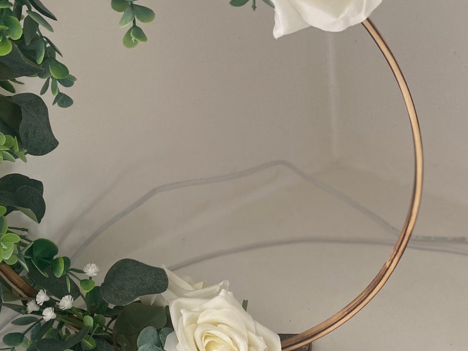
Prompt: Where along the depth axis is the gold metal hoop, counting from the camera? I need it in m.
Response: 0.59 m

